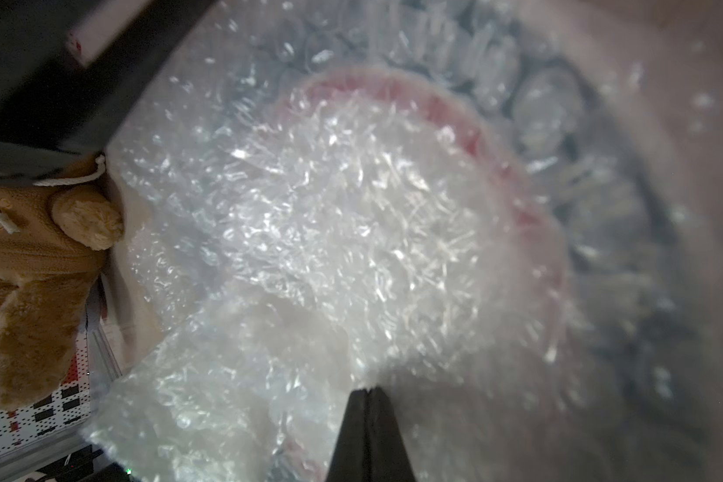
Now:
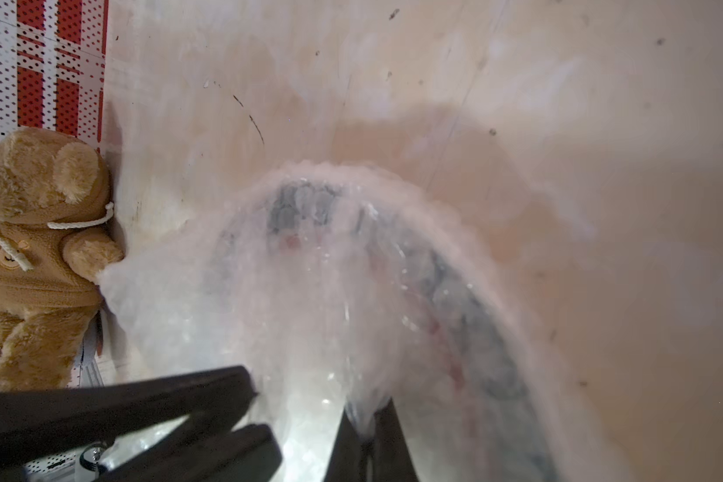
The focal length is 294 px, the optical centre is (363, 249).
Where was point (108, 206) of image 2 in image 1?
[99, 159]
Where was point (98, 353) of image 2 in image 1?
[103, 317]
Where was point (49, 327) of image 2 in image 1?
[46, 296]
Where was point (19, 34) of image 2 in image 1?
out of view
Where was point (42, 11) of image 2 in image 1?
out of view
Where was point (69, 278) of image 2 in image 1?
[62, 242]
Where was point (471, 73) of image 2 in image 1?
out of view
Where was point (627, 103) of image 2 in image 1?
out of view
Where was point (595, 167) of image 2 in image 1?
out of view
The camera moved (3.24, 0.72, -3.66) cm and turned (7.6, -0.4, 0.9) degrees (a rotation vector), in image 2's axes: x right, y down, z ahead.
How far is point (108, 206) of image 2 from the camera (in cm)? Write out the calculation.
In image 1: (99, 159)
Lens distortion: small
Corrected for the turn = (99, 159) rotated by (-7.6, 0.4, -0.9) degrees = (109, 205)
Parallax in x = 109 - 108 = 1 px, too small to triangulate
Estimated depth: about 36.7 cm
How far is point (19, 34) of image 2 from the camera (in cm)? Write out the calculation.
In image 1: out of view, so can't triangulate
Estimated depth: about 37.5 cm
